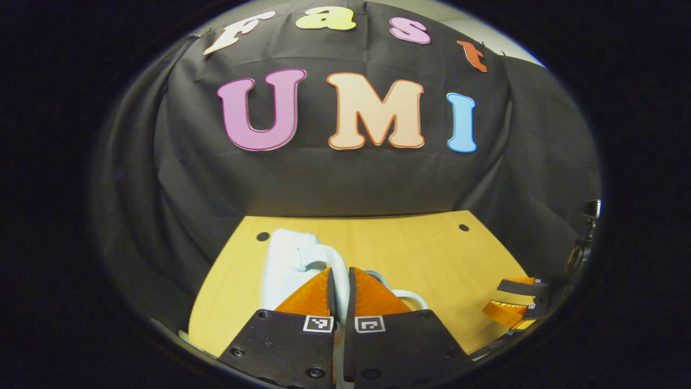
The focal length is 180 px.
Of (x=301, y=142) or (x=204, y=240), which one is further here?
(x=204, y=240)

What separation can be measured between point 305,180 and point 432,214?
22.77 inches

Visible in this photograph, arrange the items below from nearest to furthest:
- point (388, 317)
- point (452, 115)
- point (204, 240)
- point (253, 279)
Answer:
point (388, 317)
point (253, 279)
point (452, 115)
point (204, 240)

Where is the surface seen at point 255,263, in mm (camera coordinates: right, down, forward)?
(-282, 235, 453)

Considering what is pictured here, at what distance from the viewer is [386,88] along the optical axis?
0.435 metres

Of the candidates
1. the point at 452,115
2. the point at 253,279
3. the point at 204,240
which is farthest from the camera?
the point at 204,240

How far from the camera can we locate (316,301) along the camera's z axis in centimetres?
8.5

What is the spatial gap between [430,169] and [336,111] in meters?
0.425

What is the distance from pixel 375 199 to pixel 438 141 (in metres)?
0.352

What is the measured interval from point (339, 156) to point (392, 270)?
1.425 ft

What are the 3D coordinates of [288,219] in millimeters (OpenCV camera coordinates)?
(-233, 101, 674)

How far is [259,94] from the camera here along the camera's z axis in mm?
392

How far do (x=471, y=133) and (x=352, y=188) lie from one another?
576 millimetres

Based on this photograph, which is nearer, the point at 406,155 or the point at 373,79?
the point at 373,79

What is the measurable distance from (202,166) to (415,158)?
2.685ft

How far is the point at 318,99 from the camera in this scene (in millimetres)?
430

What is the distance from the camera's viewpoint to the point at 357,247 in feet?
1.800

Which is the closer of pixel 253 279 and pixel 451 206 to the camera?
pixel 253 279

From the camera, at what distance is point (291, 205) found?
0.638 metres

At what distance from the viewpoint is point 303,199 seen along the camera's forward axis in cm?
62.5

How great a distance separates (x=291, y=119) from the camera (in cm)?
44.7

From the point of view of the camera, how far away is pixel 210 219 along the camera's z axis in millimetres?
614

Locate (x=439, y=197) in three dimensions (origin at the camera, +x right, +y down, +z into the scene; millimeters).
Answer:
(424, -2, 692)
